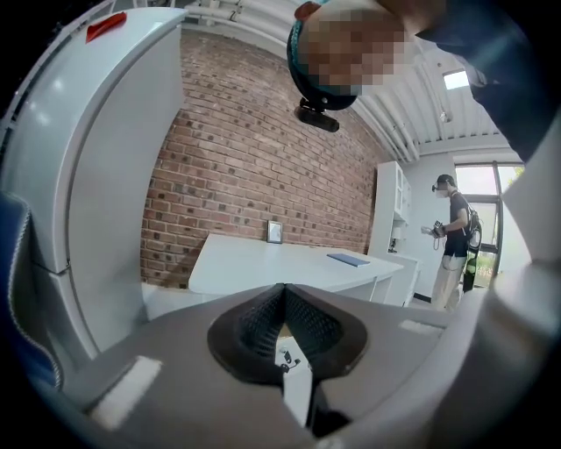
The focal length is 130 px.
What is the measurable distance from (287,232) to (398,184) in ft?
5.264

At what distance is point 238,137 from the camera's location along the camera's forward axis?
75.0cm

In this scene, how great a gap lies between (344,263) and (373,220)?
1196mm

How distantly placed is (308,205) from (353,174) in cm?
72.6

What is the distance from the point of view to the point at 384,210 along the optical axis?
1369 mm

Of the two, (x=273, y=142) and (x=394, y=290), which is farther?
(x=394, y=290)

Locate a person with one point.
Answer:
(454, 237)

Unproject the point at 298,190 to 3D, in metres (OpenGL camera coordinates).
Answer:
(0.110, 0.220, -0.989)

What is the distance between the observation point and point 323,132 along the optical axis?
3.528 ft

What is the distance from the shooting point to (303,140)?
982 millimetres

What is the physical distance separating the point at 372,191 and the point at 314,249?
1.290 m

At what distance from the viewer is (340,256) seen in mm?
735

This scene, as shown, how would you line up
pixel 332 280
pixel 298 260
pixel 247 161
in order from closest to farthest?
pixel 332 280, pixel 298 260, pixel 247 161

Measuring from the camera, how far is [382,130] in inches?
57.82

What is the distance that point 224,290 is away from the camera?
0.227 meters

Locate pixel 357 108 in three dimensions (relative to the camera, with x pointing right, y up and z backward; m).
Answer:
(0.937, 1.429, -1.270)

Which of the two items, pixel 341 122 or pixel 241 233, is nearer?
pixel 241 233

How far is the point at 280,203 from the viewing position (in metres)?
0.924
